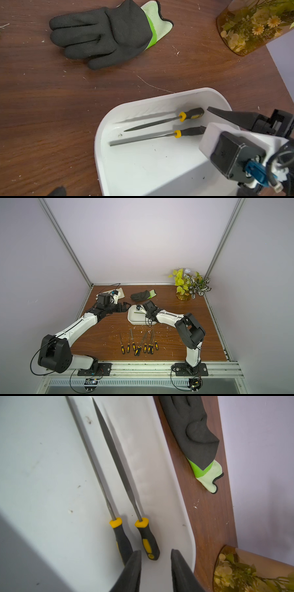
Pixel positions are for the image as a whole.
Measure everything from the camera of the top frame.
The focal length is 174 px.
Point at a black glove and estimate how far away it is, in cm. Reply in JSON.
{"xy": [105, 34], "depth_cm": 29.4}
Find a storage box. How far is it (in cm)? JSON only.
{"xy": [99, 160], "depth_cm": 18.0}
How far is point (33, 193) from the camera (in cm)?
19.9
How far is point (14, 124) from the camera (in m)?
0.21
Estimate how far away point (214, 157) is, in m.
0.16
